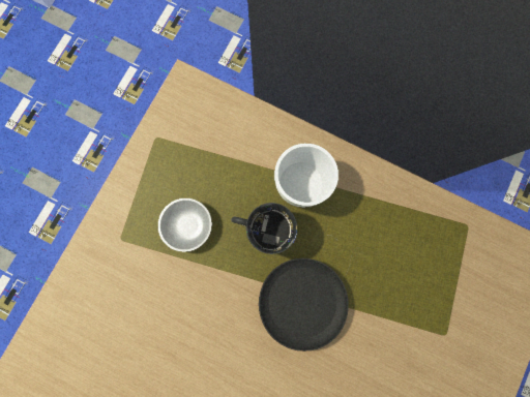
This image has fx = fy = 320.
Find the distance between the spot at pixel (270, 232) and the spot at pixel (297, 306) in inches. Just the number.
5
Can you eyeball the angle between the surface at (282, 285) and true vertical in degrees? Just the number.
90
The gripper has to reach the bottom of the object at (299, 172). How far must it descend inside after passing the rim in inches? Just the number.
3
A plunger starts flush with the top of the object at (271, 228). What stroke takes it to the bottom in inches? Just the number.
3
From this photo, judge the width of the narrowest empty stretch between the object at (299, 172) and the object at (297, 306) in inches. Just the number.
3
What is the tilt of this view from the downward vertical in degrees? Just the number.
8
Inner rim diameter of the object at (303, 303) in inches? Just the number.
6
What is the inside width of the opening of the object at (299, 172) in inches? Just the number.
4
